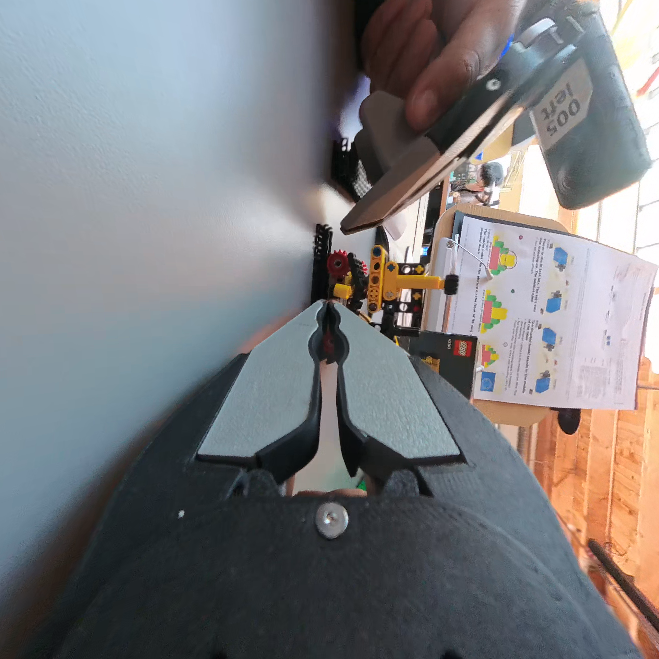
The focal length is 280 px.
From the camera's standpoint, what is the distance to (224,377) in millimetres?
86

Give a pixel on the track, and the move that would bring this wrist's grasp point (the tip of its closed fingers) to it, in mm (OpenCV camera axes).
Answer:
(321, 264), offset (-5, -26, 17)

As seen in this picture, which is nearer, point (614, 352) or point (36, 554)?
point (36, 554)

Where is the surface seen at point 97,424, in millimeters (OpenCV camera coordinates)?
(-58, 24, 69)

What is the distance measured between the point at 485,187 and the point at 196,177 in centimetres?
253.5

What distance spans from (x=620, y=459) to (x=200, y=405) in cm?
627.1

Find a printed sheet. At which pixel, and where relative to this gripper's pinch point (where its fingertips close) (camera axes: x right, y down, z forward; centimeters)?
(552, 321), offset (36.7, 0.0, 30.1)

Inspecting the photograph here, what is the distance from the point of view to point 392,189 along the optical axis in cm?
15.8

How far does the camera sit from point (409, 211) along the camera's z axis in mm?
490

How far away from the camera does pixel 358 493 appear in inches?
4.25

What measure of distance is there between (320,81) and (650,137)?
6.908 metres

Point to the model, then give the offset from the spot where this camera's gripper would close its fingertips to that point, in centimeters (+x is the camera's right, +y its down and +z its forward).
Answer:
(378, 281), offset (2.9, -1.4, 1.0)

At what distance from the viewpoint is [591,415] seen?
175.46 inches

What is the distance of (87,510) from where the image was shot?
6.8cm

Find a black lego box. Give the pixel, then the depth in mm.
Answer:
[446,353], 358 mm

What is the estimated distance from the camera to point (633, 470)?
12.552 feet

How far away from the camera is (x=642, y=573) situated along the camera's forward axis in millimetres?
3218

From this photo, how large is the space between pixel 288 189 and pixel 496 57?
0.465 feet

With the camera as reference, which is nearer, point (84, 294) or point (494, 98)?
point (84, 294)

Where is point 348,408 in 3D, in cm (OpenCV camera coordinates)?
(0.5, 2.2, 7.6)

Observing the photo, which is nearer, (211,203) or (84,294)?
(84,294)
